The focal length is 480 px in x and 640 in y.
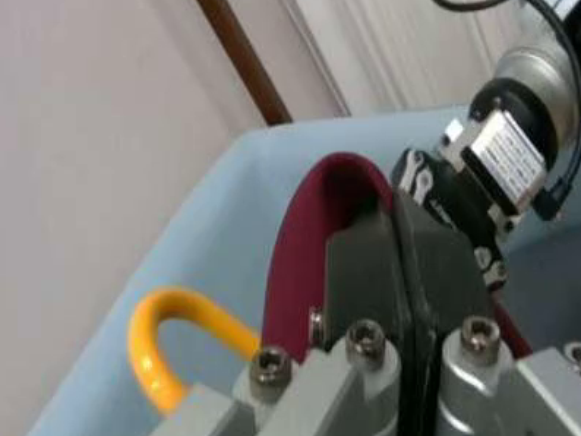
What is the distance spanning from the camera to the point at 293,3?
4.171 feet

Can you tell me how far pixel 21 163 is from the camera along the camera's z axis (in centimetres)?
74.3

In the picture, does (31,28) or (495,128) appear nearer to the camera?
(495,128)

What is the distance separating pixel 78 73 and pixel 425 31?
0.799 metres

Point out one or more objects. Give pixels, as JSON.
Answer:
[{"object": "red cloth", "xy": [318, 234]}]

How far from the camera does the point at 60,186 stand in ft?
2.543

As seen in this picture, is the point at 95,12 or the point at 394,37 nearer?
the point at 95,12

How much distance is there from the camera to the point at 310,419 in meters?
0.073

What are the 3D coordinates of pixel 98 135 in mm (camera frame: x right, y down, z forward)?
(-318, -104, 835)

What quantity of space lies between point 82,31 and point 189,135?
0.225 meters

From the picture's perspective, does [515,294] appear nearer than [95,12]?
Yes

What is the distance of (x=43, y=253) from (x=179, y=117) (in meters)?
0.327

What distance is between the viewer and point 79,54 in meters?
0.847

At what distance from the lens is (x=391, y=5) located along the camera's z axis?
119.0 cm

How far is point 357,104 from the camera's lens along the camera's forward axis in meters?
1.368

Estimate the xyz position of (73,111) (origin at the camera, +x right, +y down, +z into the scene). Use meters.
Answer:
(-0.349, -0.130, 0.816)

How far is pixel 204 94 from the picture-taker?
1.021 meters

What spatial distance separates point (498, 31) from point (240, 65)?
0.603 m
